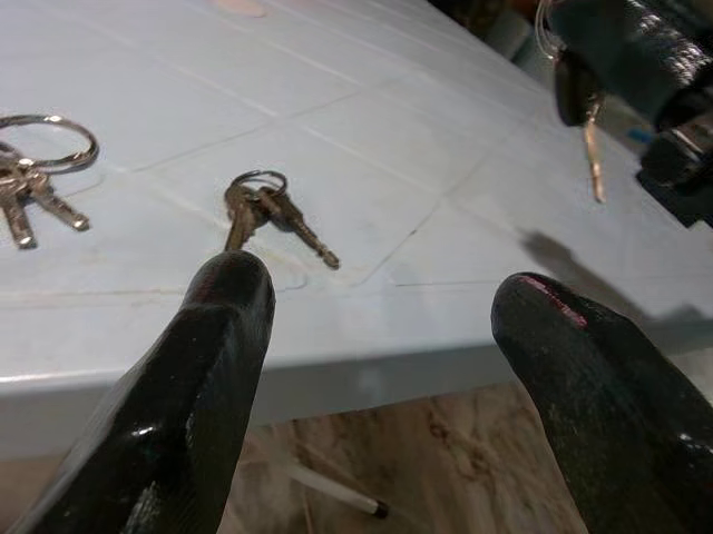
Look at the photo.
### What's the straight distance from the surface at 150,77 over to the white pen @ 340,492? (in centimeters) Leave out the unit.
75.6

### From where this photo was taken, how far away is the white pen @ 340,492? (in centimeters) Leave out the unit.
81.0

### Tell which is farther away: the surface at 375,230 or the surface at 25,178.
surface at 375,230

